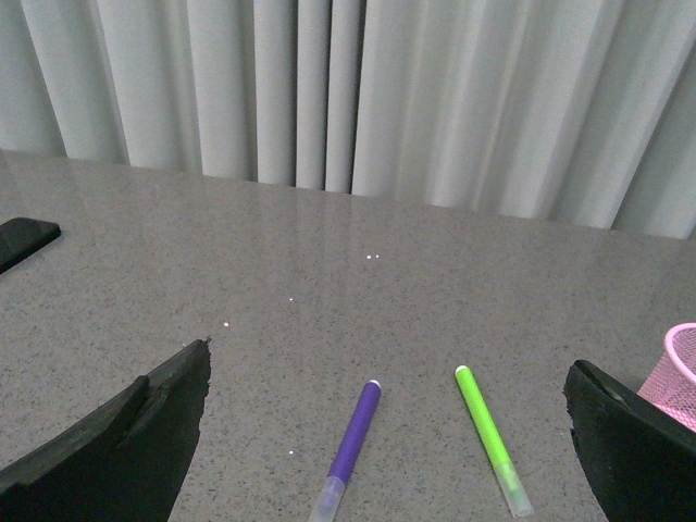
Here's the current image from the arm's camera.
Checking: how far is the point at (210, 222) from my camera right now?
621 millimetres.
How far off is the purple pen at (350, 448) from whoever took this picture?
321 millimetres.
Could you tell me how far apart the purple pen at (350, 448) and the point at (319, 91) really are?
511 millimetres.
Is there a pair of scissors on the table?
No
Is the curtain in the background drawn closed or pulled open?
Drawn closed
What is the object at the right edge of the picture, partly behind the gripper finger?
A pink mesh container
Measure how far the point at (601, 339) and the point at (210, 222) are from each other.
512 millimetres.
